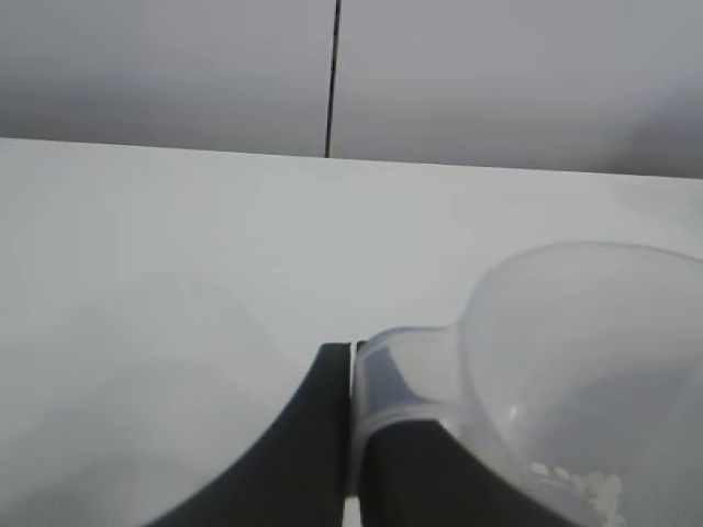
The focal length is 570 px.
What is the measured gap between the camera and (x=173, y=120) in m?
0.458

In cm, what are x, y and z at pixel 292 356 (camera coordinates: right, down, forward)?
(-3.3, 5.5, 28.9)

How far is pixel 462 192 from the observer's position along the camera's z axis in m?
0.411

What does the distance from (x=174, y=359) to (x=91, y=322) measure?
0.052m

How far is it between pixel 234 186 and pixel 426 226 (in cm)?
13.6

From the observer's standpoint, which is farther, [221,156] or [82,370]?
[221,156]

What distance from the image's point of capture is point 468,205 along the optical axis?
400mm

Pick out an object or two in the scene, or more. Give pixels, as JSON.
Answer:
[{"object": "scoop", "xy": [582, 362]}]

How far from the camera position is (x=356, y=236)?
36.4 centimetres

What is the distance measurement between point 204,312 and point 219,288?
0.019m

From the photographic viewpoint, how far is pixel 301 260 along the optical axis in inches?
13.50

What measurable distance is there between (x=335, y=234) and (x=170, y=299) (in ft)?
0.357

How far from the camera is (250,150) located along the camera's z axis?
47.9 centimetres

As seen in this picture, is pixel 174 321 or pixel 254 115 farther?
pixel 254 115

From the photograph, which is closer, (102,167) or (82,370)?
(82,370)

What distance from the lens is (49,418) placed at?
0.254m

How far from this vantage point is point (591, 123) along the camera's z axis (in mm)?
472

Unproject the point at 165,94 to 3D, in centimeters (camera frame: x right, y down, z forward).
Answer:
(-15.0, -12.0, 44.3)
